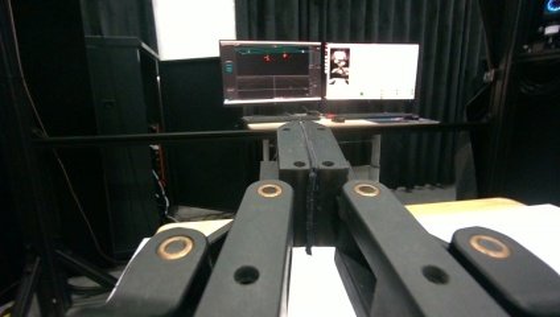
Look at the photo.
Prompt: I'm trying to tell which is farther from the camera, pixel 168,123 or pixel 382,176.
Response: Pixel 382,176

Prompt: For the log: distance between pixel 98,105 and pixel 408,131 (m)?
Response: 1.48 m

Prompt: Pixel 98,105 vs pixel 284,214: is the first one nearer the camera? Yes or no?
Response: No

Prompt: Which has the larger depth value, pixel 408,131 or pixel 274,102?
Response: Pixel 274,102

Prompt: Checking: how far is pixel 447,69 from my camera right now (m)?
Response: 2.41 m

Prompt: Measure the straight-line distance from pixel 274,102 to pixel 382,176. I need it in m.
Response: 1.29 m

